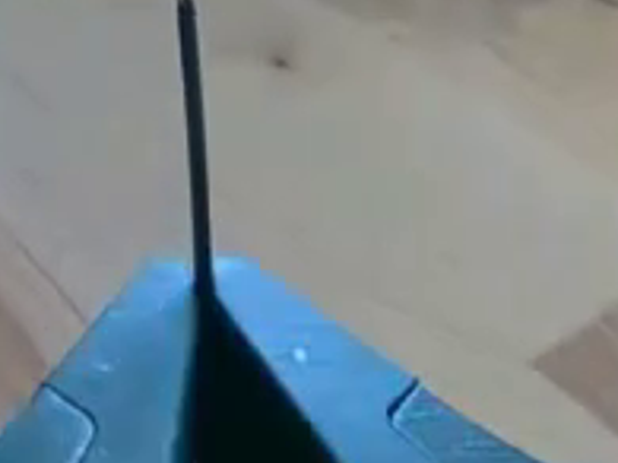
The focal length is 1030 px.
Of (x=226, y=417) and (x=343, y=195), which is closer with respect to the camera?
(x=226, y=417)

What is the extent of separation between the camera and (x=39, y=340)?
174mm

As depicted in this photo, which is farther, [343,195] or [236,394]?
[343,195]

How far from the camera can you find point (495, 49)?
0.227 metres

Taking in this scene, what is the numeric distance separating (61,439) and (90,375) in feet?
0.033

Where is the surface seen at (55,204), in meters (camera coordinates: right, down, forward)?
(-0.050, -0.005, 0.199)

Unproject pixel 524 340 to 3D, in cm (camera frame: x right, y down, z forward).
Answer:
(3.2, 1.7, 17.1)

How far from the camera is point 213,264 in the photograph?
0.337 feet

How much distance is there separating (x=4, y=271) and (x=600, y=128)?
0.381 feet

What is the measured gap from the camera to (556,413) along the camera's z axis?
0.162 meters

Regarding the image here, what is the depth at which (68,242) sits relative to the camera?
0.626 ft

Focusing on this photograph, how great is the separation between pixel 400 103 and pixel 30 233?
8.0cm

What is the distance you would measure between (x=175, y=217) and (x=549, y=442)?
0.250 ft

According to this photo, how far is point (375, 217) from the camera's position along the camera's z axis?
0.631 feet

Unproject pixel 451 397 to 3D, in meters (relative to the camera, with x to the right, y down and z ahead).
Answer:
(0.020, 0.025, 0.164)

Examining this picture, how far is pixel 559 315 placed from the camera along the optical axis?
17.5 centimetres

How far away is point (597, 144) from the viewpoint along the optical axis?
8.02 inches

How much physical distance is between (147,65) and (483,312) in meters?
0.099

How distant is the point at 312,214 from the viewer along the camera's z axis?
19.4cm

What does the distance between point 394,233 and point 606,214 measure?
0.036 m
